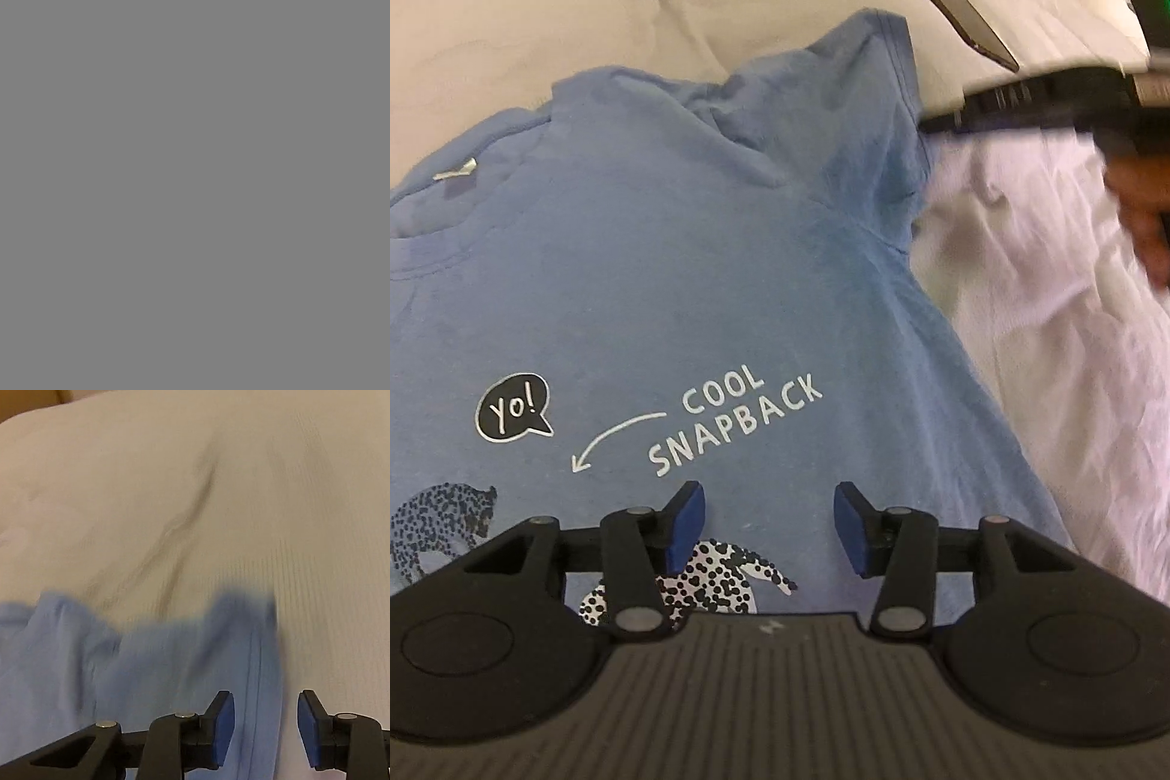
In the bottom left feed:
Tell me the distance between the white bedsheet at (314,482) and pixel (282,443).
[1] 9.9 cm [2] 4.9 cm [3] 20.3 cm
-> 1
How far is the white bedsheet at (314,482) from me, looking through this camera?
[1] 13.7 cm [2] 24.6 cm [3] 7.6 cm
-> 2
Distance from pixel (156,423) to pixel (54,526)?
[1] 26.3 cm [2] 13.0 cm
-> 1
